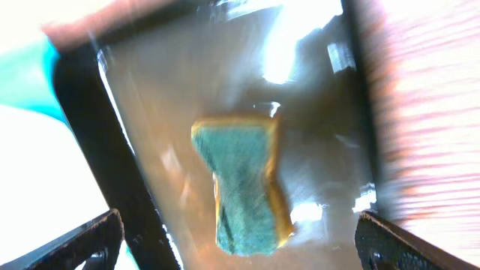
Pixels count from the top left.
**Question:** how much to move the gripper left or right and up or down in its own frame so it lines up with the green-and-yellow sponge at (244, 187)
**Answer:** 0.004 metres right; 0.025 metres down

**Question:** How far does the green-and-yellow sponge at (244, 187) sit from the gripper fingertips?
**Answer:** 0.061 metres

